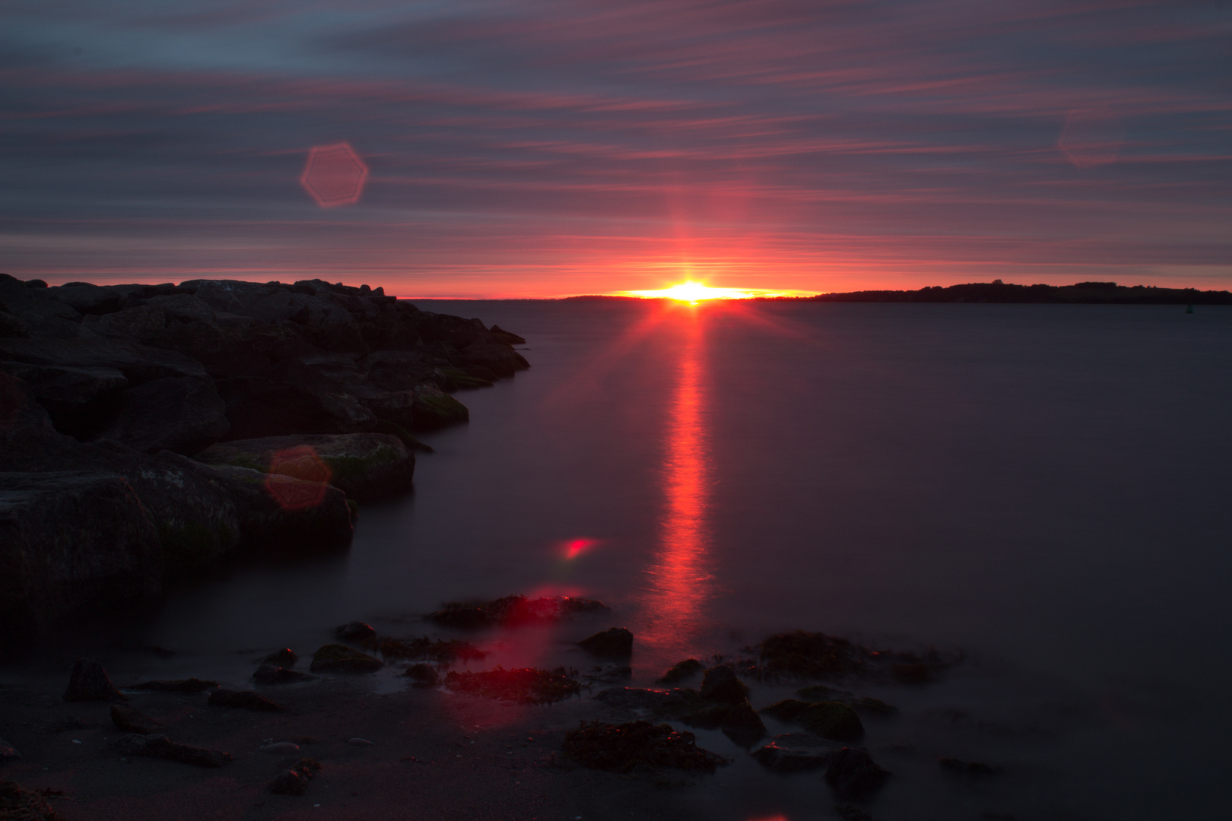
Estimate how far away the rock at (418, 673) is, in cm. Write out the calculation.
Edge pixels: (401, 675), (439, 675)
Actual size ≈ 28.5 cm
Apparent size = 439 − 401 = 38 px
Focal length ≈ 920 px
Depth = focal length × actual size / apparent size = 920 × 28.5 / 38 = 690.0 cm
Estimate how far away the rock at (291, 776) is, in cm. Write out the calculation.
Edge pixels: (274, 793), (319, 763)
Actual size ≈ 29.0 cm
Apparent size = √((319 − 274)² + (793 − 763)²) = 54 px
Depth = focal length × actual size / apparent size = 920 × 29.0 / 54 = 494.1 cm
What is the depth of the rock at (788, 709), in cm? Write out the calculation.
Edge pixels: (760, 709), (806, 709)
Actual size ≈ 32.6 cm
Apparent size = 806 − 760 = 46 px
Depth = focal length × actual size / apparent size = 920 × 32.6 / 46 = 652.0 cm
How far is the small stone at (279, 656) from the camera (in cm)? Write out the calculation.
Edge pixels: (265, 656), (296, 662)
Actual size ≈ 25.3 cm
Apparent size = √((296 − 265)² + (662 − 656)²) = 32 px
Depth = focal length × actual size / apparent size = 920 × 25.3 / 32 = 727.4 cm
